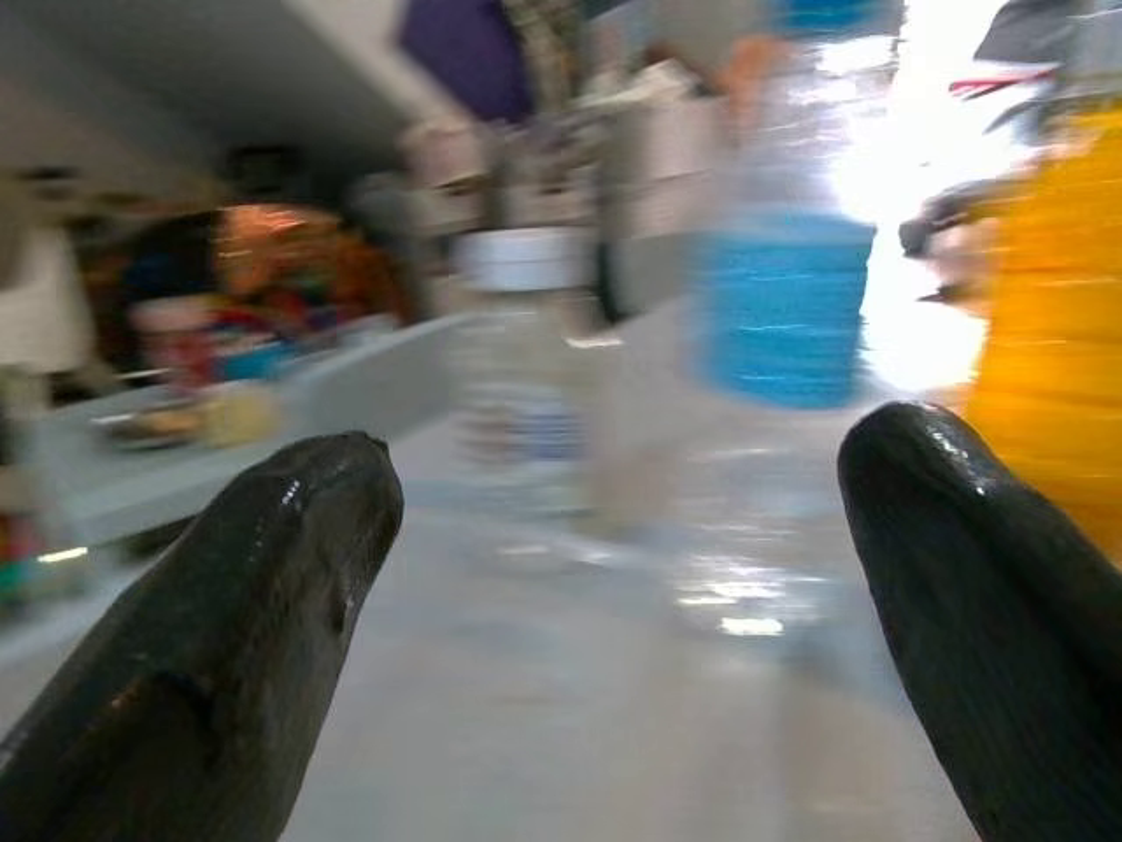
The small bottle seen at (523, 381) measures 5.3 cm across.
Judging from the image, the small bottle seen at (523, 381) is about 11.0 cm long.
Along the camera's viewing axis, the small bottle seen at (523, 381) is 26.8 cm out.
